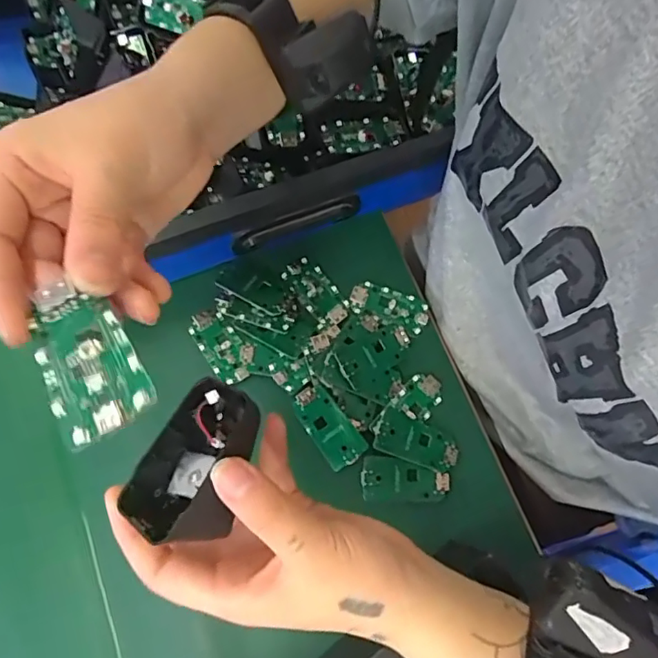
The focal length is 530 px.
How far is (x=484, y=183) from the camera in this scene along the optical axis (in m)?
0.30

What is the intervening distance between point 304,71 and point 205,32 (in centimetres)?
5.3

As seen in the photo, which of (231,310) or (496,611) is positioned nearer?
(496,611)

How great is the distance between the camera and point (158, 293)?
0.699 feet

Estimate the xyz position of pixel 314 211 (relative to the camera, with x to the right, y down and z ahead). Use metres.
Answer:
(-0.011, -0.090, 0.407)

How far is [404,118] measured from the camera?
1.400 feet

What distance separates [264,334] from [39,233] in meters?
0.21

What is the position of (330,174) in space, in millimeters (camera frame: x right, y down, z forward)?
(1, -111, 384)

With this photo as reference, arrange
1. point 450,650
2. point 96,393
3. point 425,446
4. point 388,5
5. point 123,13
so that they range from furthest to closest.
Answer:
point 123,13
point 425,446
point 388,5
point 450,650
point 96,393

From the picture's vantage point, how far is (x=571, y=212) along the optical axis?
9.75 inches

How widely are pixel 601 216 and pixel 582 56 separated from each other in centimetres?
6.7

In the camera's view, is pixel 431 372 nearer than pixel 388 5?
No

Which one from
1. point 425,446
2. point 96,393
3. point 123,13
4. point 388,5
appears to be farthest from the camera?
point 123,13

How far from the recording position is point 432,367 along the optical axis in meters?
0.42

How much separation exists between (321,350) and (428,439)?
105 mm

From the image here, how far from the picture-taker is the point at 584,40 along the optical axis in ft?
0.72

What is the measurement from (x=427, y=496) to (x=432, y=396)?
0.243 ft

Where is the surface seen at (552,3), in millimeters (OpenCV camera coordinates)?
(93, -135, 222)

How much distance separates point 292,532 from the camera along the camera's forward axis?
21.7 cm

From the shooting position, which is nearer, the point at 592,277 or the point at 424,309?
the point at 592,277

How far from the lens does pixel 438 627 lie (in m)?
0.24

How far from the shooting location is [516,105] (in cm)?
25.7

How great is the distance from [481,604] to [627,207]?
0.20 meters
